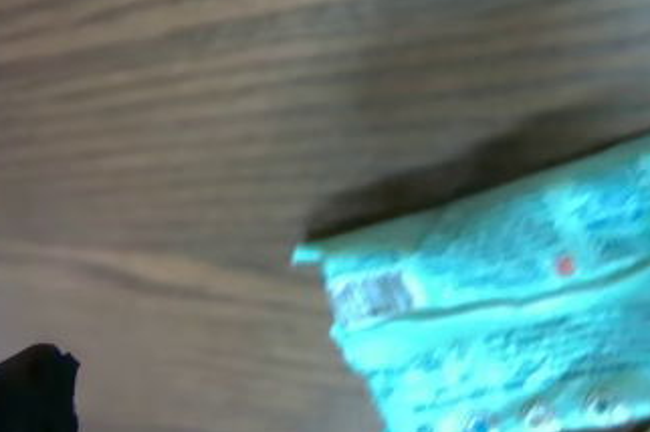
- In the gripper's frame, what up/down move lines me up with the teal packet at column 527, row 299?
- The up/down move of the end effector in its own frame that lines it up with the teal packet at column 527, row 299 is 44 mm down.
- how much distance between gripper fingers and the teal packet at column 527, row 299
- The fingertips are 93 mm from the teal packet at column 527, row 299.
